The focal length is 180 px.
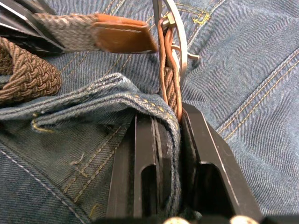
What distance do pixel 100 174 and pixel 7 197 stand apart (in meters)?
0.044

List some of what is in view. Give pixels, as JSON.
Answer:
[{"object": "buckle", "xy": [174, 28]}]

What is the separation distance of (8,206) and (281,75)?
7.58 inches

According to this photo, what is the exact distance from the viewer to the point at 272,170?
102mm

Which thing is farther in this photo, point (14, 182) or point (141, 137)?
point (14, 182)

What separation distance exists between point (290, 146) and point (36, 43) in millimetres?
171

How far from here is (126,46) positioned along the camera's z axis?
0.113 meters

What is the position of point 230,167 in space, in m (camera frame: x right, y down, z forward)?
(0.026, 0.018, 0.058)

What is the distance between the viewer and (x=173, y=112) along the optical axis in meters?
0.074

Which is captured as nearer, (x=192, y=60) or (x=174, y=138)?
(x=174, y=138)

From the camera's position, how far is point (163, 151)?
0.063m

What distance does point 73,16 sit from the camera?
99 mm

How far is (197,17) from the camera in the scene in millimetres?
157

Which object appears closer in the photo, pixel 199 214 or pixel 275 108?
pixel 199 214

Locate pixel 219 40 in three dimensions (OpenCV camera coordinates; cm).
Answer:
(5.7, -5.7, 14.8)

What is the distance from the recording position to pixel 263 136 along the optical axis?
0.116 metres

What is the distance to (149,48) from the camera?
0.116 m

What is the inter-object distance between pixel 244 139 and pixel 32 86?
127mm
